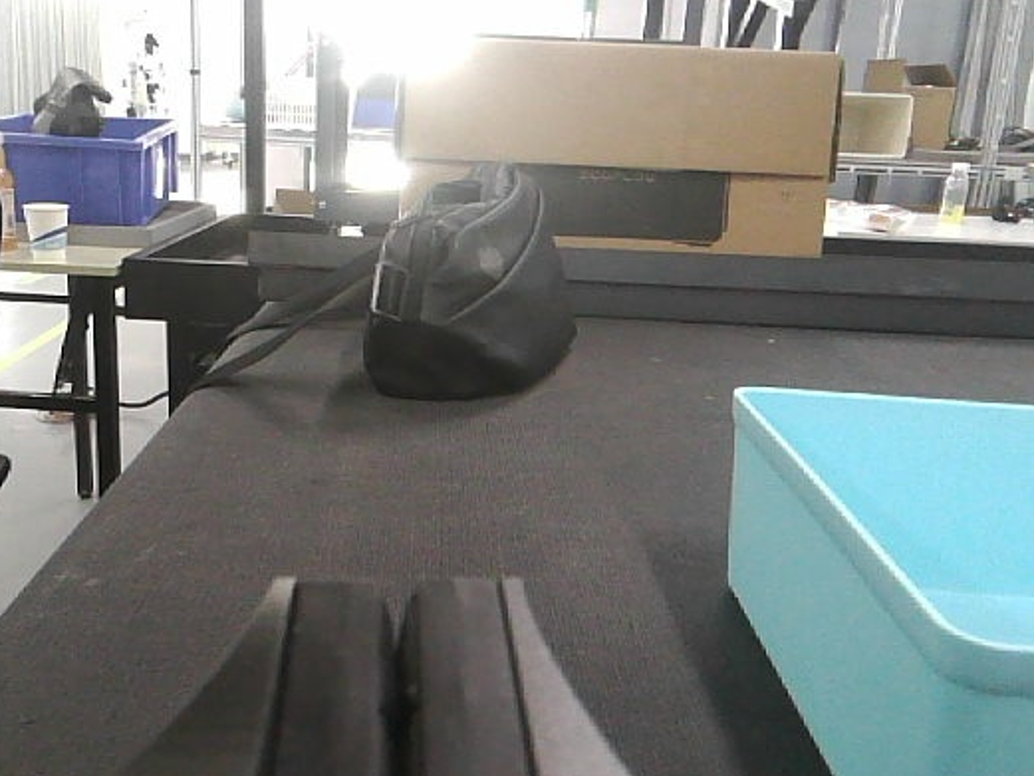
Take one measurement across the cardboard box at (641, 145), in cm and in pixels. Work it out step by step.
True span ≈ 46.2 cm
Edge pixels: (400, 132), (832, 156)
Apparent span = √((832 − 400)² + (156 − 132)²) = 433 px
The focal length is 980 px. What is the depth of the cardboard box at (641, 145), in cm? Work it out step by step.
Distance = focal length × true span / apparent span = 980 × 46.2 / 433 = 104.6 cm
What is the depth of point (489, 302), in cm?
78.3
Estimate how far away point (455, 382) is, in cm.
78.2
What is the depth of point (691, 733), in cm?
36.8
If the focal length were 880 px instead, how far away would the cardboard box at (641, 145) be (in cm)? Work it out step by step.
Distance = focal length × true span / apparent span = 880 × 46.2 / 433 = 93.9 cm
